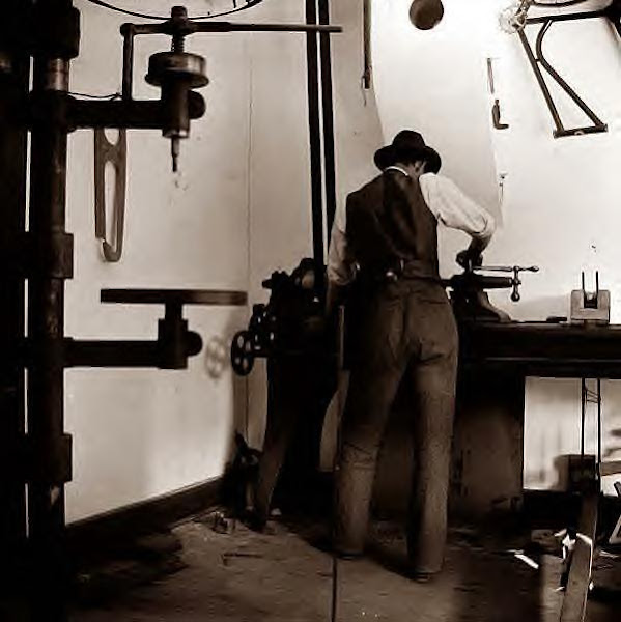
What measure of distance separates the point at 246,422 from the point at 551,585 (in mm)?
1819

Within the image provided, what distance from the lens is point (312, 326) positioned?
12.9 ft

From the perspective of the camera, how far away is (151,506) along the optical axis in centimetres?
380

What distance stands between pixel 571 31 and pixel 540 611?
2.42 meters

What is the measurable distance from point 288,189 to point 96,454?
176 centimetres

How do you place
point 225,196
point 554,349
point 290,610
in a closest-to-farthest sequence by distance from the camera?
point 290,610 → point 554,349 → point 225,196

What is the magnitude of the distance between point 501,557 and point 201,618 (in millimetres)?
1274

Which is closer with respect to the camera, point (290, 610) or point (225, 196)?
point (290, 610)

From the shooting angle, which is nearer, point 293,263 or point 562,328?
point 562,328

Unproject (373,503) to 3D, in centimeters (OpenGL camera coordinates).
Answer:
(27, -83, -431)

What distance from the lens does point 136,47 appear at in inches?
145

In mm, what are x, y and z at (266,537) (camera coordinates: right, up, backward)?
(-171, -890, -3902)

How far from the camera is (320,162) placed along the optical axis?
4523 millimetres

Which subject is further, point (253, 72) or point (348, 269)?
point (253, 72)

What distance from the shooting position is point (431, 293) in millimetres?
3441

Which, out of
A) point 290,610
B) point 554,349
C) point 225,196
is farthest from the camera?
point 225,196

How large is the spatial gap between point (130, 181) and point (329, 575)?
158 centimetres

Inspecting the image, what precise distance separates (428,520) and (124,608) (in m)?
1.05

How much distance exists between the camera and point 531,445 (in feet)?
13.8

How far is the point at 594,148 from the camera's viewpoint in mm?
4156

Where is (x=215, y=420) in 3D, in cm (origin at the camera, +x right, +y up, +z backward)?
(-42, -48, -439)

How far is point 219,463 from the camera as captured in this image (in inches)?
175

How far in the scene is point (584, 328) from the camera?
11.7 feet
